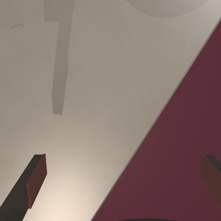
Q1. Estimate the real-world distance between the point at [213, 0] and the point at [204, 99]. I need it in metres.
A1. 0.953 metres.

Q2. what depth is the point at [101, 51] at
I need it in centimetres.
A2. 14.7 centimetres.

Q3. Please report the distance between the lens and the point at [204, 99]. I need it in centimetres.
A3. 102.4 centimetres.

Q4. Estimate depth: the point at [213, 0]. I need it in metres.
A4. 0.141 metres.

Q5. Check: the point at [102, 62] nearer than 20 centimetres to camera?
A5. Yes.

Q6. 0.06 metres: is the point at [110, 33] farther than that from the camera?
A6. Yes.

